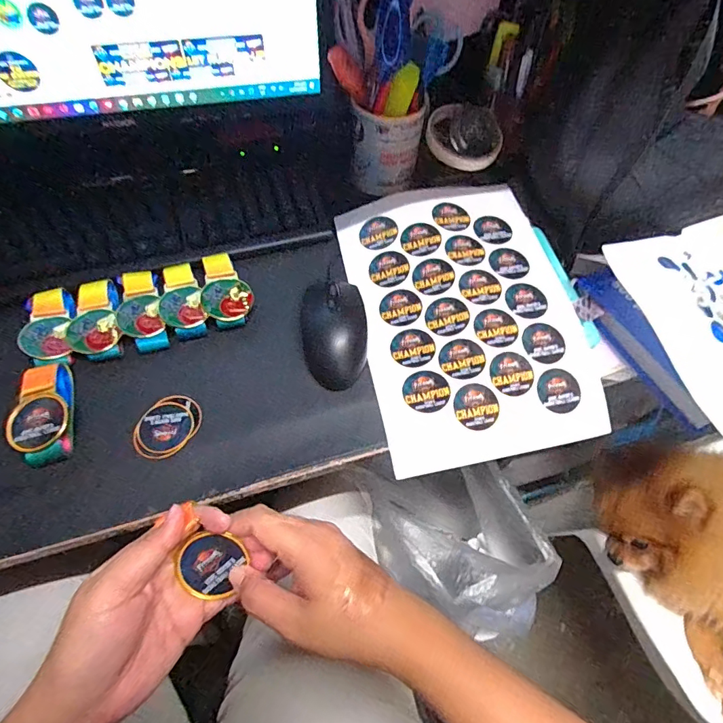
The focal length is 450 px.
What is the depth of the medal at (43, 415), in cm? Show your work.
Edges: (39, 366), (39, 467)
True size ≈ 8.3 cm
Size in pixels = 467 - 366 = 101 px
Distance from the camera = focal length · true size / size in pixels = 450 · 8.3 / 101 = 37.0 cm
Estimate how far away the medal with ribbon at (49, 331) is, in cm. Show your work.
Edges: (46, 290), (46, 364)
True size ≈ 6.7 cm
Size in pixels = 364 - 290 = 74 px
Distance from the camera = focal length · true size / size in pixels = 450 · 6.7 / 74 = 40.7 cm
